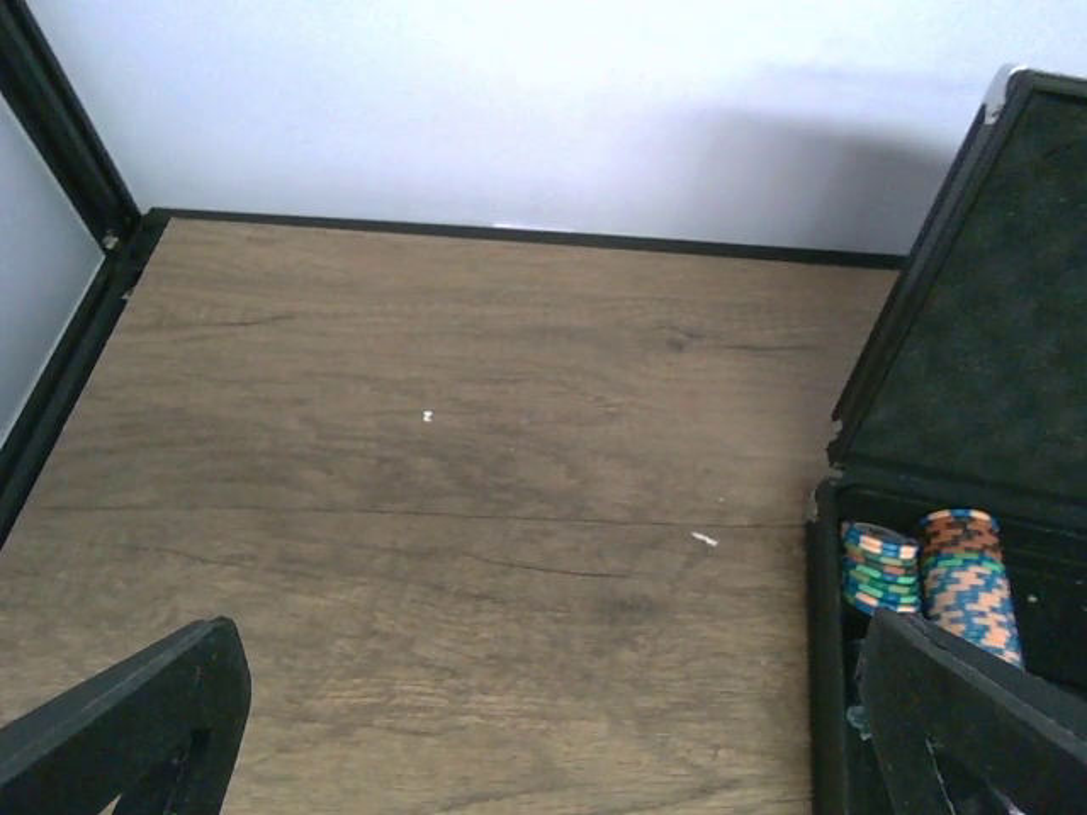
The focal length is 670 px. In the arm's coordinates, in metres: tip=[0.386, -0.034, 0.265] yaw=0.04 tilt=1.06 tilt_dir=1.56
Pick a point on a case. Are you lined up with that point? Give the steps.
Case: at (951, 477)
Spot straight below the gripper: (514, 812)
Gap right in the image ~ 0.238 m
Gap up in the image ~ 0.155 m
Image right, in the arm's axes = (cos(yaw), sin(yaw)) = (cos(0.04), sin(0.04)) = (0.999, 0.040)
Image up, in the arm's axes = (-sin(yaw), cos(yaw)) = (-0.040, 0.999)
Move = gap right * image right + gap up * image up = 0.238 * (0.999, 0.040) + 0.155 * (-0.040, 0.999) = (0.232, 0.164) m
Target = tip + move = (0.386, -0.034) + (0.232, 0.164) = (0.618, 0.130) m
Length of the move = sqrt(0.232**2 + 0.164**2) = 0.284 m
Lined up (within 0.02 m)? 0.284 >= 0.02, so no
